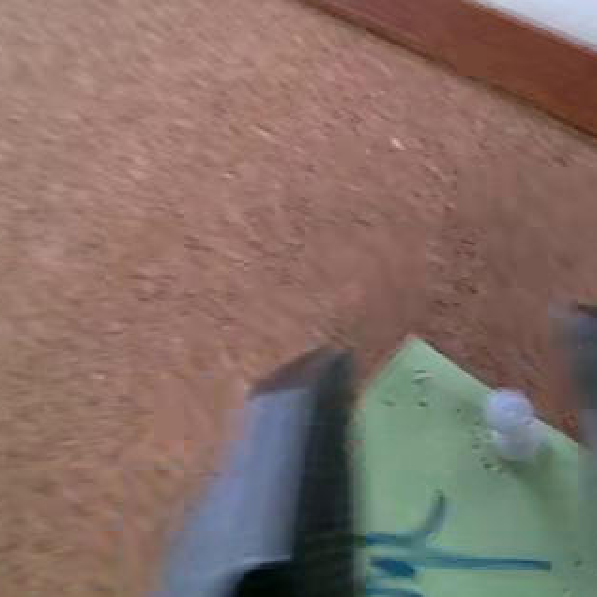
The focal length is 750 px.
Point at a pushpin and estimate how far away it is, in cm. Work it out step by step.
Location: (514, 431)
Endpoints: (496, 389), (526, 459)
Apparent size = sqrt((526 - 496)**2 + (459 - 389)**2) = 76 px
Real size ~ 1.2 cm
Depth = focal length * real size / apparent size = 750 * 1.2 / 76 = 11.8 cm
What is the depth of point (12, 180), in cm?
16.6
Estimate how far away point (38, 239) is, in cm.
15.7
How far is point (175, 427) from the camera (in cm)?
13.3
